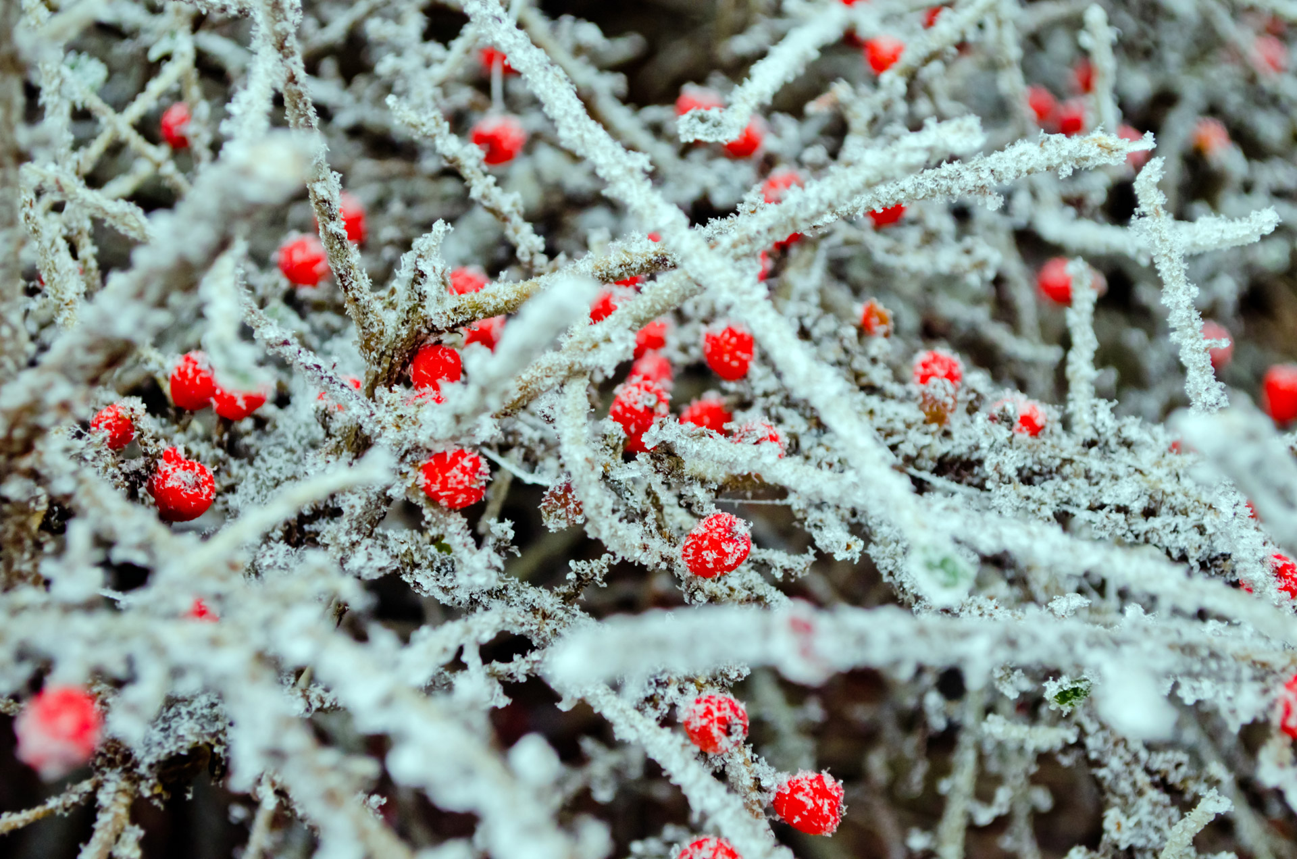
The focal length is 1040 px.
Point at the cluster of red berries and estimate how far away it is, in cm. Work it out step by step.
Position in the image: (208, 391)
Opposite edges: (171, 373), (256, 410)
Size in the image = sqrt((256 - 171)^2 + (410 - 373)^2) = 93 px
True size: about 1.2 cm
Distance from the camera = focal length * true size / size in the image = 1040 * 1.2 / 93 = 13.4 cm
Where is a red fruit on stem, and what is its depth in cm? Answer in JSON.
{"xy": [59, 731], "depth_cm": 8.9}
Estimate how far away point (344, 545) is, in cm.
12.3
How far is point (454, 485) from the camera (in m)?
0.120
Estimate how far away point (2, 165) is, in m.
0.091
